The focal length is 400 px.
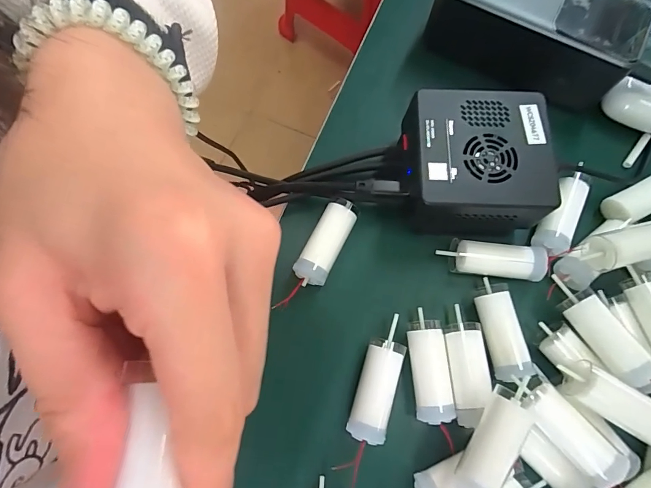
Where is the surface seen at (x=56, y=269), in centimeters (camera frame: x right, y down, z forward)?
(-6.3, 0.6, 9.2)

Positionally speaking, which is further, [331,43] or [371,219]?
[331,43]

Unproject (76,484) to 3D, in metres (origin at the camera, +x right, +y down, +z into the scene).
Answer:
(-0.053, 0.051, 0.084)

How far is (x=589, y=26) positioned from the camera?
0.801 feet

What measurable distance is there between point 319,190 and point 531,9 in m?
0.174

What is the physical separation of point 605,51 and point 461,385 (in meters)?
0.218

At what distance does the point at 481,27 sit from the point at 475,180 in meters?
0.124

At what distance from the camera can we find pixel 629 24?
0.249 meters

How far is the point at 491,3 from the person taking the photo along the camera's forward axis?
0.252 metres

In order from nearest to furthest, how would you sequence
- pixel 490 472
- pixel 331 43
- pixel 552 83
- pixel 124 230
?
pixel 124 230
pixel 490 472
pixel 552 83
pixel 331 43

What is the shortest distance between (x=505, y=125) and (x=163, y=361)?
0.218 m

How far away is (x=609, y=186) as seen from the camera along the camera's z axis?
0.255m

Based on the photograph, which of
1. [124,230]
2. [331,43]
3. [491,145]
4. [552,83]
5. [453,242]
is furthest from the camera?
[331,43]

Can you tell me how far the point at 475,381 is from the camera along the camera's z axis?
0.217 metres

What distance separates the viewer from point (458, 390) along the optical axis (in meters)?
0.217

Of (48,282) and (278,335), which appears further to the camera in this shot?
(278,335)

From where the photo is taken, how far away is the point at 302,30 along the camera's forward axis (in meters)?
1.164

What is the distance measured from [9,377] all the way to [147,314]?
175 millimetres

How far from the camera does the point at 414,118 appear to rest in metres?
0.240

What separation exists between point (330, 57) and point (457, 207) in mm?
1137

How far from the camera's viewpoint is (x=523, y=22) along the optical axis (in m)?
0.249

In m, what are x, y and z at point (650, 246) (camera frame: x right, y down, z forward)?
(0.181, 0.001, 0.221)

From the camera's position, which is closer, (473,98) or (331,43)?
(473,98)
